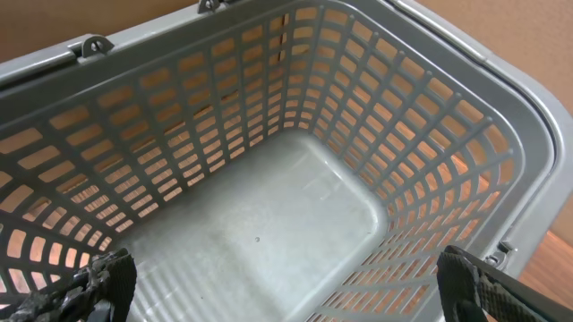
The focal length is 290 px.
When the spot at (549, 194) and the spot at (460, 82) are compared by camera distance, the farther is the spot at (460, 82).
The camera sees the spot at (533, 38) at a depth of 361 millimeters.
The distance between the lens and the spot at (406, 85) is 317 millimeters.
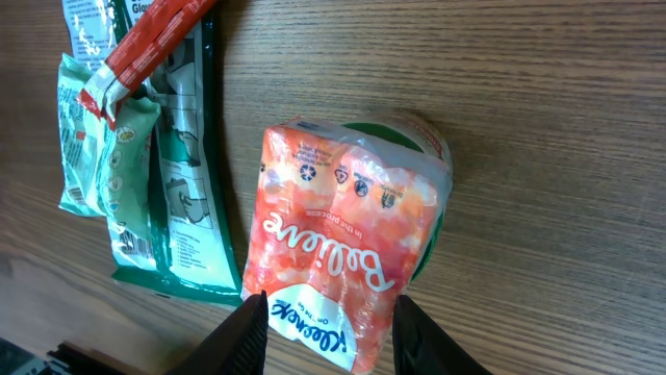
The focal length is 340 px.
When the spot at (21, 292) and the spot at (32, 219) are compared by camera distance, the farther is the spot at (21, 292).
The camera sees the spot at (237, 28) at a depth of 210 millimeters.
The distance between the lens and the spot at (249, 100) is 222 millimeters.
